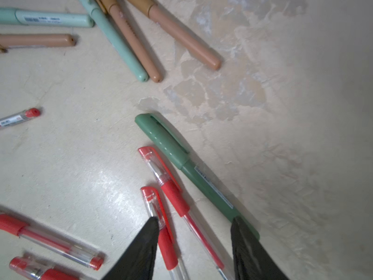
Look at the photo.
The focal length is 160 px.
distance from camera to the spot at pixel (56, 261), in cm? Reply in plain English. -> The camera is separated from the spot at pixel (56, 261) by 15.9 cm.
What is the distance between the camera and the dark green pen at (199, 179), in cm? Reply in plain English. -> Along the camera's viewing axis, the dark green pen at (199, 179) is 13.1 cm out.
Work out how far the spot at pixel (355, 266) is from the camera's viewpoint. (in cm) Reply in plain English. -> The distance between the lens and the spot at pixel (355, 266) is 11.4 cm.
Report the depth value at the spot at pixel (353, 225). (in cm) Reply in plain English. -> Along the camera's viewing axis, the spot at pixel (353, 225) is 11.6 cm out.
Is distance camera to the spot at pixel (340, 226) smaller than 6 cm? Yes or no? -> No
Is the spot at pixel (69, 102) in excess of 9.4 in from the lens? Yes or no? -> No
